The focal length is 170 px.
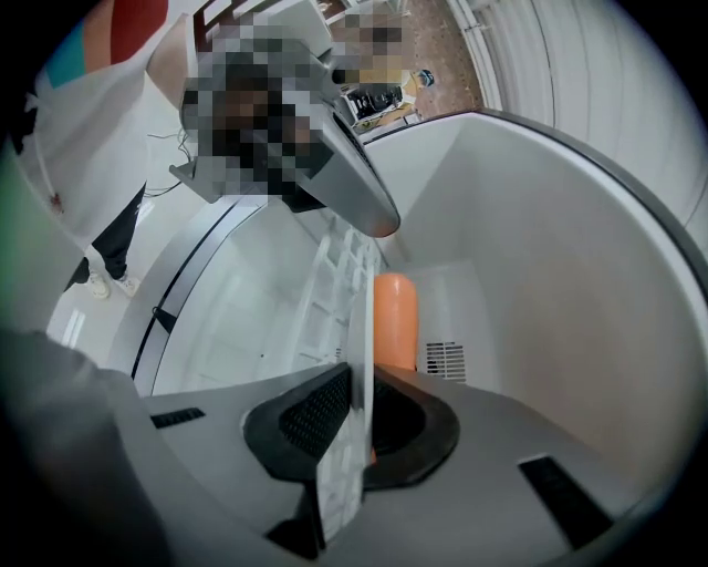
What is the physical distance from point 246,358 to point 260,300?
0.420 ft

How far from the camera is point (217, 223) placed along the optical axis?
32.8cm

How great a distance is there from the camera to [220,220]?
1.099 feet

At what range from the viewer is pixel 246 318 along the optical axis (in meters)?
0.307

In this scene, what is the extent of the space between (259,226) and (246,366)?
0.281 m

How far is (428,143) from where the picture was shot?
0.136m

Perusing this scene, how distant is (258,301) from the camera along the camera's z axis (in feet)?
1.102

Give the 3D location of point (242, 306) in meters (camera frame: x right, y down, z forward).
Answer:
(-0.233, 0.062, 0.305)

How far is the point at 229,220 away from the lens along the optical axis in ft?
1.166

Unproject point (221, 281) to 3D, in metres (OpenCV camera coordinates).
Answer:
(-0.260, 0.011, 0.274)

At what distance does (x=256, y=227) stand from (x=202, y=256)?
17.1 cm

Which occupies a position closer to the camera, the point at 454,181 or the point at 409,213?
the point at 454,181

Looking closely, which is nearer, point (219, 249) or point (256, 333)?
point (219, 249)

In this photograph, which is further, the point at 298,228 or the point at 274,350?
the point at 274,350

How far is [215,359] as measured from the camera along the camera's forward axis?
238 millimetres

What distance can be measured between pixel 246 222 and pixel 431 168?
0.293 meters

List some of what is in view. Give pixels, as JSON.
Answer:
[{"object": "white plate", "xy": [352, 364]}]

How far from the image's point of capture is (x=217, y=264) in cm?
26.9
